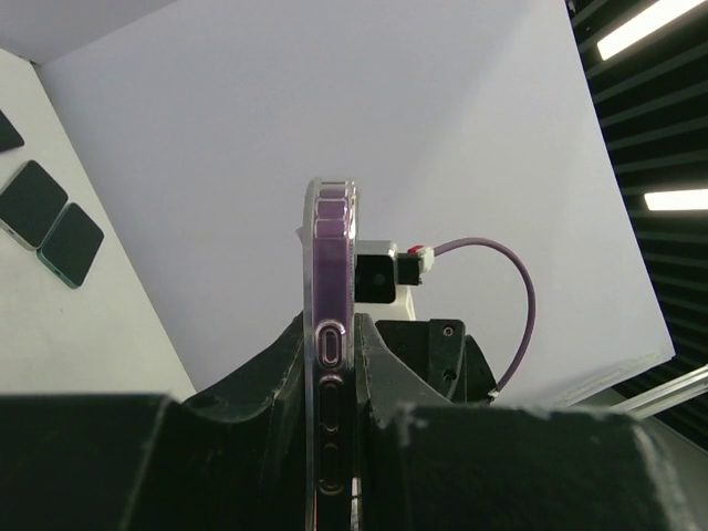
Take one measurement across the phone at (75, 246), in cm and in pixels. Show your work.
Real size ≈ 7.0 cm
Edge pixels: (51, 231), (93, 258)
Apparent size = √((93 - 51)² + (258 - 231)²) = 50 px
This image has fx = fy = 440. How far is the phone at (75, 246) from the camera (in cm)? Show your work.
Depth = focal length × real size / apparent size = 440 × 7.0 / 50 = 61.6 cm
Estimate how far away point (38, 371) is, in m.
0.473
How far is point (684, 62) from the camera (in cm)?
205.3
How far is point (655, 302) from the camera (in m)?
0.915
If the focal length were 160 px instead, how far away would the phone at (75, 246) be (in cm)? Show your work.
Depth = focal length × real size / apparent size = 160 × 7.0 / 50 = 22.4 cm
